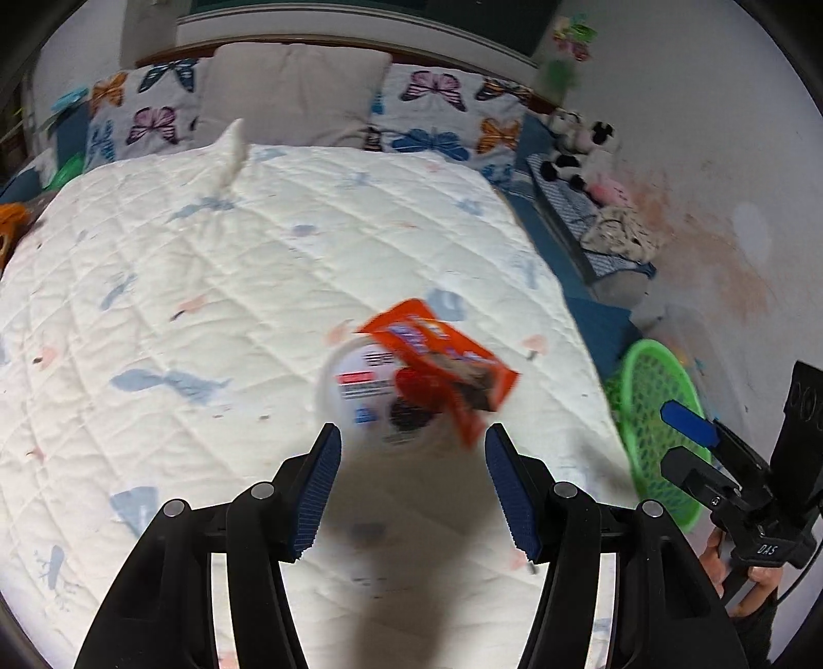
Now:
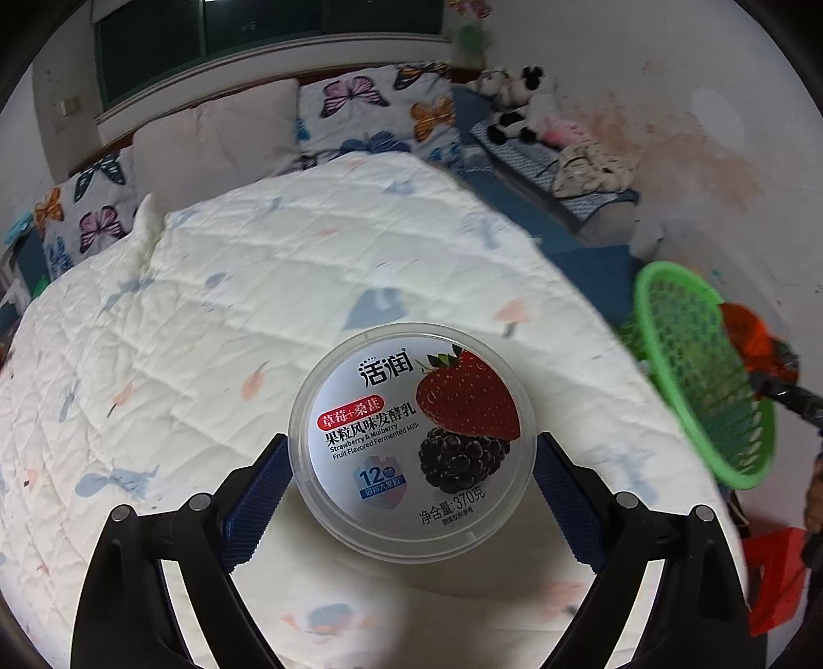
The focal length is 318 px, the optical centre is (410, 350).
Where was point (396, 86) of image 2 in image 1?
[478, 96]
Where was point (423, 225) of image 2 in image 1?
[484, 248]
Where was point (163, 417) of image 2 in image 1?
[240, 337]
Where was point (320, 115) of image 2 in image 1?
[400, 96]
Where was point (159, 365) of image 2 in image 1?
[240, 289]
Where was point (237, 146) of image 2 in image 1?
[314, 97]
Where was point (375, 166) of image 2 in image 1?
[452, 176]
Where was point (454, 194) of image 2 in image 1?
[511, 228]
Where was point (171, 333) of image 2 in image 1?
[254, 263]
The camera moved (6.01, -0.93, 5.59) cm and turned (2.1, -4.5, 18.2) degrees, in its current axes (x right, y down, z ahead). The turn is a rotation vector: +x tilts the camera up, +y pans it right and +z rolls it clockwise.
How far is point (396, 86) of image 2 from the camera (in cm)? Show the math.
Same point in image 1: (478, 96)
Lens distortion: too large to triangulate
Estimated depth ~ 75.7 cm
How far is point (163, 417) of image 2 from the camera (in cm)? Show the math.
Same point in image 1: (240, 337)
Lens distortion: too large to triangulate
Estimated depth ~ 15.9 cm
